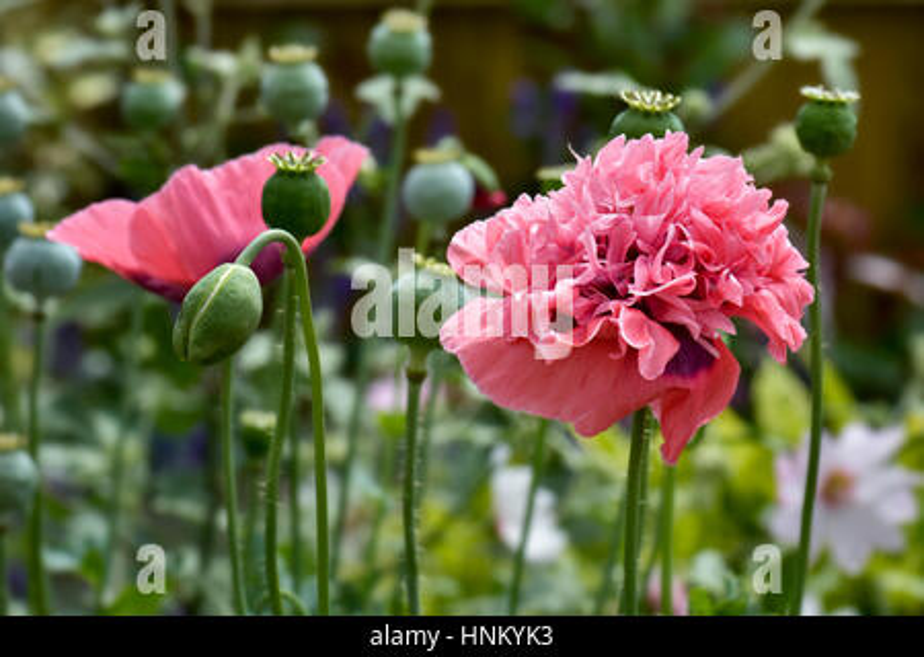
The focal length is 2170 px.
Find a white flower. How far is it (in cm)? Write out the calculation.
Location: (516, 510)
Edge pixels: (495, 454), (551, 559)
Span in pixels = sqrt((551 - 495)^2 + (559 - 454)^2) = 119 px
True span ≈ 5.8 cm
Distance from the camera = focal length * true span / span in pixels = 2170 * 5.8 / 119 = 105.8 cm
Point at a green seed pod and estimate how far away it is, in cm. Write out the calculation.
Location: (218, 315)
Edge pixels: (185, 360), (249, 267)
Span in pixels = sqrt((249 - 185)^2 + (360 - 267)^2) = 113 px
True span ≈ 3.0 cm
Distance from the camera = focal length * true span / span in pixels = 2170 * 3.0 / 113 = 57.6 cm
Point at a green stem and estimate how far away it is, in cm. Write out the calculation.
Location: (818, 384)
Edge pixels: (797, 614), (822, 163)
Span in pixels = sqrt((822 - 797)^2 + (614 - 163)^2) = 452 px
True span ≈ 14.2 cm
Distance from the camera = focal length * true span / span in pixels = 2170 * 14.2 / 452 = 68.2 cm
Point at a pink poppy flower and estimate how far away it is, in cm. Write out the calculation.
Location: (629, 290)
Edge pixels: (444, 348), (785, 237)
Span in pixels = sqrt((785 - 444)^2 + (348 - 237)^2) = 359 px
True span ≈ 9.6 cm
Distance from the camera = focal length * true span / span in pixels = 2170 * 9.6 / 359 = 58.0 cm
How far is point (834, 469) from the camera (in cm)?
103.6
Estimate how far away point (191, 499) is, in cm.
101.0
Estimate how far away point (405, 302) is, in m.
0.645
